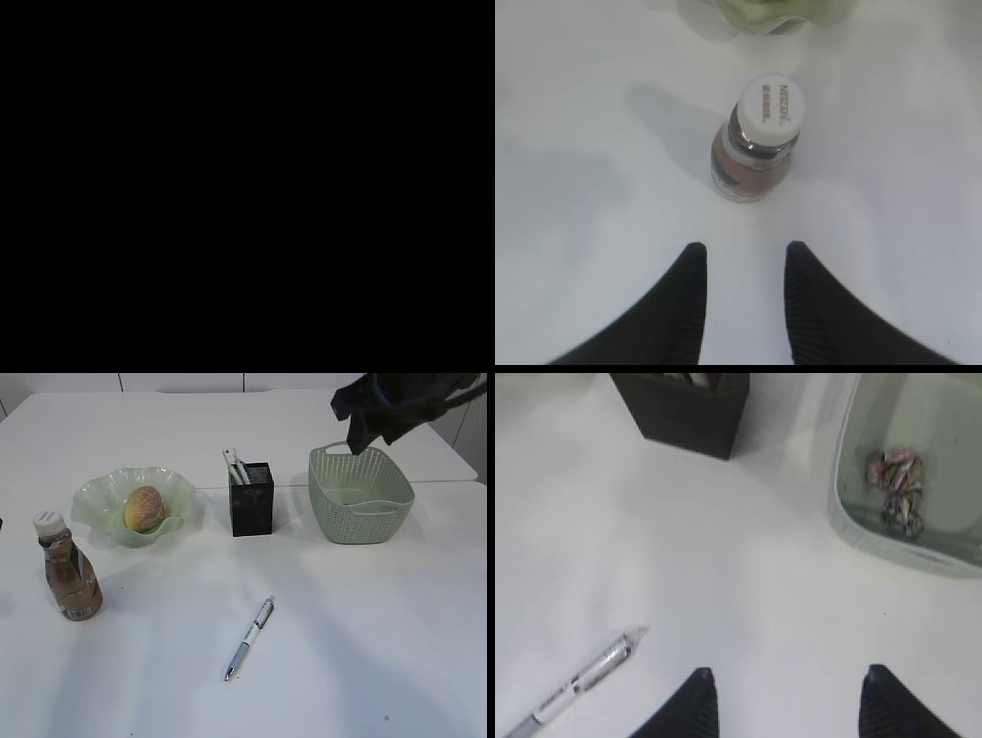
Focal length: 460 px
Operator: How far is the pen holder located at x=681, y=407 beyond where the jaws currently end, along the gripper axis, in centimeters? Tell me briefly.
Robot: Roughly 23.9 cm.
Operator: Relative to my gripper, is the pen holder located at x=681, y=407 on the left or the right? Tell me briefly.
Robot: Pretty sure it's left.
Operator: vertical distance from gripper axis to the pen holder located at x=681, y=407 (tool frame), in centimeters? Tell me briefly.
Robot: 5.0 cm up.
